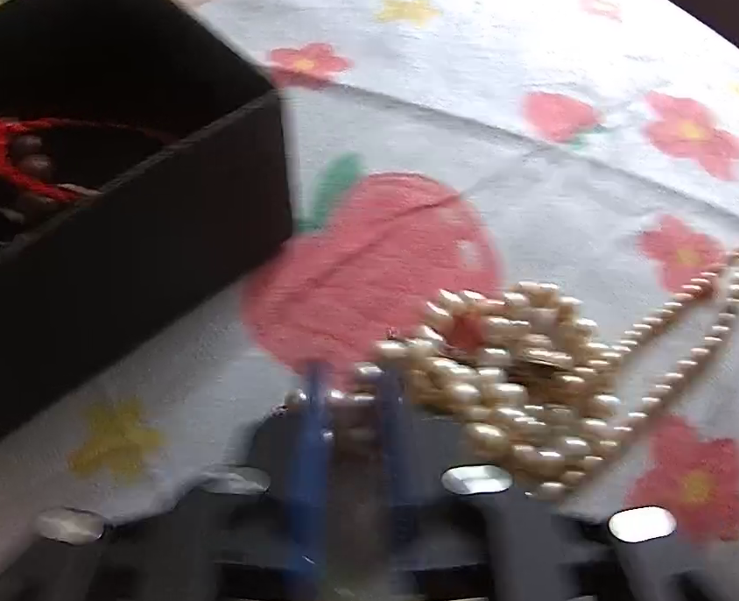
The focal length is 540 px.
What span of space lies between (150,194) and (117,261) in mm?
18

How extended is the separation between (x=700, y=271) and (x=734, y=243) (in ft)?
0.085

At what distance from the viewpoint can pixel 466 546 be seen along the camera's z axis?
0.240ft

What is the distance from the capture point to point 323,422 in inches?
3.93

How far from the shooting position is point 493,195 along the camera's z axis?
174 mm

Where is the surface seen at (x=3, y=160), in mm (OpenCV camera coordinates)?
(-107, -38, 126)

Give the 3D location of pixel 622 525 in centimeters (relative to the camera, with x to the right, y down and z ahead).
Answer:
(3.8, 3.5, 7.0)

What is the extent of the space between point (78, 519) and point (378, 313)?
0.330 feet

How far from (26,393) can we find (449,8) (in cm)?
24.1

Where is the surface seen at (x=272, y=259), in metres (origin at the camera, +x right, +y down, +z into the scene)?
(-0.029, -0.012, 0.158)

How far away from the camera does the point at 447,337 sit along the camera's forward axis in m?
0.137

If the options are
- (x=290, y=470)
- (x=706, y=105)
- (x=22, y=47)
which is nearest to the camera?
(x=290, y=470)

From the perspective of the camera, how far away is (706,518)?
4.79 inches

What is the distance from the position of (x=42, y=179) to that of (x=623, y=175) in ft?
0.653

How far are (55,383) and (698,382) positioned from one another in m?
0.184

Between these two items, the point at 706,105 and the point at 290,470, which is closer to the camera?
the point at 290,470

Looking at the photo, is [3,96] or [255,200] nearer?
[255,200]

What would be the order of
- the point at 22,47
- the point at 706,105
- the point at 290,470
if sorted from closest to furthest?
the point at 290,470 < the point at 22,47 < the point at 706,105

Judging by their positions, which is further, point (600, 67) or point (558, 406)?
point (600, 67)

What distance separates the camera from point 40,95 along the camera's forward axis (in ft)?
0.552

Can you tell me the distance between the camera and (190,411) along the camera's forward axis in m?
0.134

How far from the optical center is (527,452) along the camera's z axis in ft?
0.396

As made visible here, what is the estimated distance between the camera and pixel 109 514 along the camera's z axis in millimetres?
118
